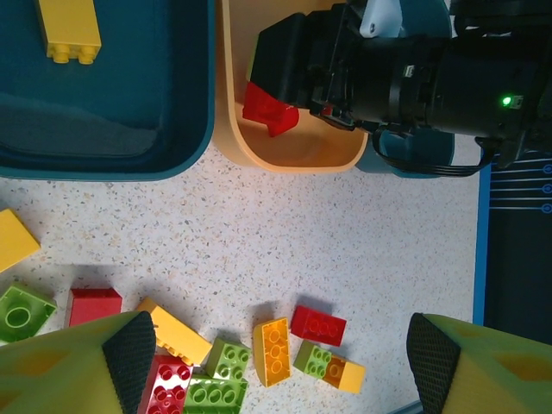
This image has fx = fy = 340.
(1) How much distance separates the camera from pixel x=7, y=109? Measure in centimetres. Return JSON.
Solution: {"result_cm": 22.6}
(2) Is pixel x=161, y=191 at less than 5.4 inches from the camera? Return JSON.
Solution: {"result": false}
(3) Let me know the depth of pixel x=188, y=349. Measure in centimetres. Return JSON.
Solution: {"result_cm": 27.3}
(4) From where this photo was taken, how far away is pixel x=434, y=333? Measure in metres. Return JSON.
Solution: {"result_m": 0.078}
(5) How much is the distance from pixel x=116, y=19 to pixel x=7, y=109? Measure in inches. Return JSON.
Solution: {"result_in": 4.3}
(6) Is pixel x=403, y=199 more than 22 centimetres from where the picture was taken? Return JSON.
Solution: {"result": true}
